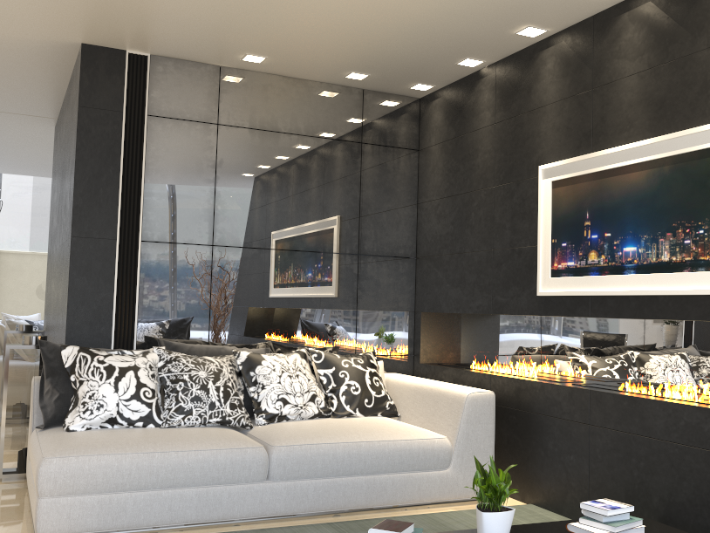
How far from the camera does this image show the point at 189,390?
4.56m

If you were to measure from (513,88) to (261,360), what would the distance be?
244cm

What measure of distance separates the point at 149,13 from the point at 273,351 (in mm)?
2468

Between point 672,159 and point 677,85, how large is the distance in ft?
1.21

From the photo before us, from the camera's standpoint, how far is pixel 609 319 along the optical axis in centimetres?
472

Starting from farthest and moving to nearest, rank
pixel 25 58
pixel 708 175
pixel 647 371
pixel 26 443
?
pixel 25 58 > pixel 26 443 > pixel 647 371 > pixel 708 175

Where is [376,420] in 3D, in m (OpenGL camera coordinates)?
(0.14, -0.99, -5.02)

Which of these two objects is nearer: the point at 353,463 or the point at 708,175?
the point at 708,175

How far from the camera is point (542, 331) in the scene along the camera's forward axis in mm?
5301

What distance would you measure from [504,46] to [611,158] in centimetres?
123

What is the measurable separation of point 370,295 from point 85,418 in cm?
244

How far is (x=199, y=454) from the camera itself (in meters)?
4.05

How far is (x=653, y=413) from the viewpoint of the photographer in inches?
153

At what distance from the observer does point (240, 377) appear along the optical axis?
4932 mm

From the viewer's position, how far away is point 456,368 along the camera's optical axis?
5622 mm

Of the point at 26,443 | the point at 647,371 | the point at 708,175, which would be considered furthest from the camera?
the point at 26,443

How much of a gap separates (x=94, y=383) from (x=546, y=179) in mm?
2923

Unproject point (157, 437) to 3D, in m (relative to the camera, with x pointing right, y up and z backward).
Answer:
(-1.06, -0.91, -4.16)

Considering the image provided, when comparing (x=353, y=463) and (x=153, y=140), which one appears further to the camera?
(x=153, y=140)

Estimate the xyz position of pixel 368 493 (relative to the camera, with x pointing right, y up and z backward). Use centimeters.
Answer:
(8, -129, -442)

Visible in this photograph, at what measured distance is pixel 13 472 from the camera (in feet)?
16.5

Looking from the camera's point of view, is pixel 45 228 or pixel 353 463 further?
pixel 45 228

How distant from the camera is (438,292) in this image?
5.87 m
